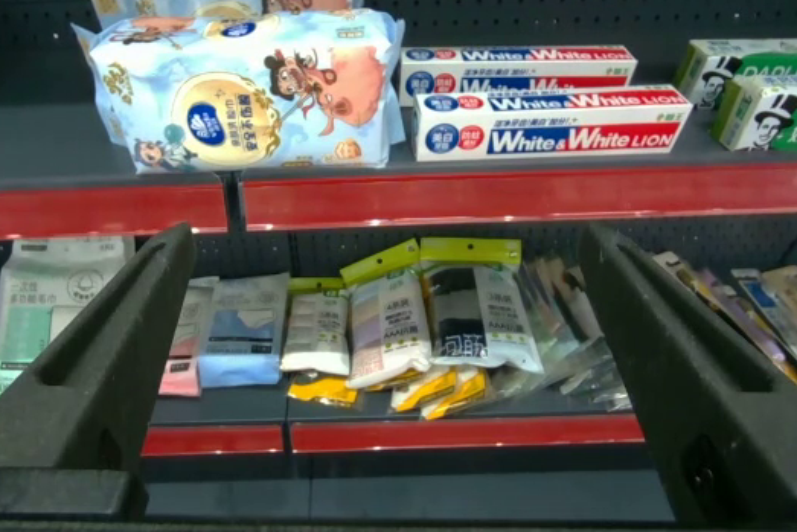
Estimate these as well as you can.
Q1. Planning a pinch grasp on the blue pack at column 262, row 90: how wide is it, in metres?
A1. 0.106 metres

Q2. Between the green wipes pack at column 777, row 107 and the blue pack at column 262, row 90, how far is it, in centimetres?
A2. It's about 40.2 centimetres.

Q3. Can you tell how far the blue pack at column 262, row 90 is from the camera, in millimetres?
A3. Depth: 356 millimetres.

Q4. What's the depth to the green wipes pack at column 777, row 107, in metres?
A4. Maybe 0.390 metres.

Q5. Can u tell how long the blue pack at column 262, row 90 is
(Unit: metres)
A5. About 0.205 metres, I think.

